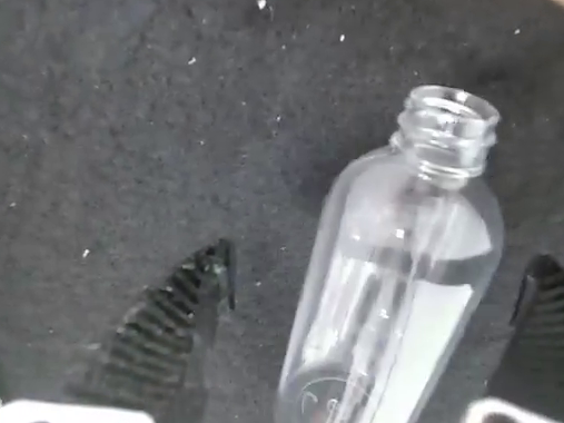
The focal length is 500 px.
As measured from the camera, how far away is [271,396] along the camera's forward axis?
0.189m

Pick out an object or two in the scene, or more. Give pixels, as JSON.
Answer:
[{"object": "uncapped bottle", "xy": [398, 295]}]

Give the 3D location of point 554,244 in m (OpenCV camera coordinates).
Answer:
(0.076, 0.009, 0.142)

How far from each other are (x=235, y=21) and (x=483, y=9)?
0.055m

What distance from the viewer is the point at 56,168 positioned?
140mm

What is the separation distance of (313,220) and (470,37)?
6.2cm

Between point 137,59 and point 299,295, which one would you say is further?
point 299,295

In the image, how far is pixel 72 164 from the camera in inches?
5.45

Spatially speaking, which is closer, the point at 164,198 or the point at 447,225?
the point at 447,225

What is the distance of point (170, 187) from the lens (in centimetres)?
14.0

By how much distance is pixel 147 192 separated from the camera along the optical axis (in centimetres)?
14.2

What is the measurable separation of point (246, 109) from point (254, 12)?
0.078 feet

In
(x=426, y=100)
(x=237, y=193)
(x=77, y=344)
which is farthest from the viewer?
(x=77, y=344)

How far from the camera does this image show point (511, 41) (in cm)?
11.2

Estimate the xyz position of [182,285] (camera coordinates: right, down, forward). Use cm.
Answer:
(-2.2, 1.6, 11.1)

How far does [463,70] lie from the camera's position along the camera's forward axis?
0.116 metres

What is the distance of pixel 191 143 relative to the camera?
0.132 m
